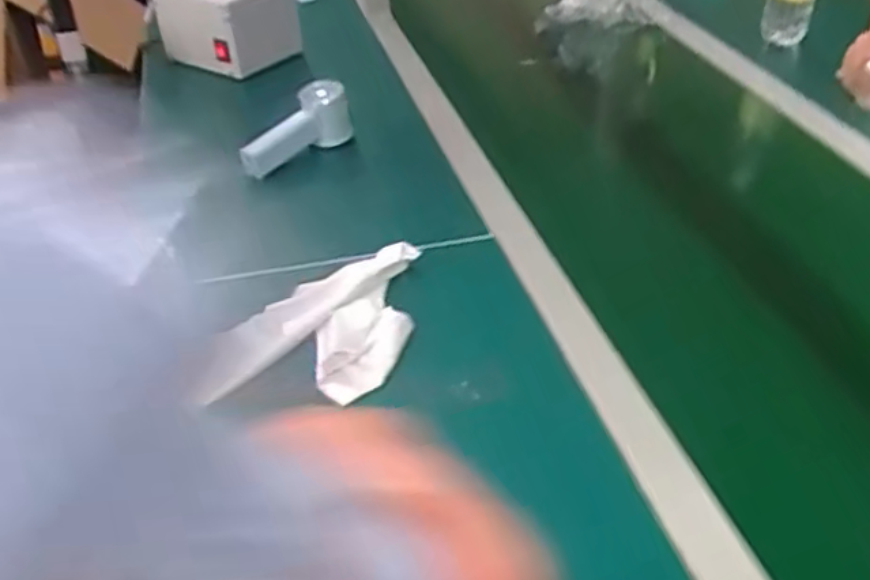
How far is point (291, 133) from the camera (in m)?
0.936
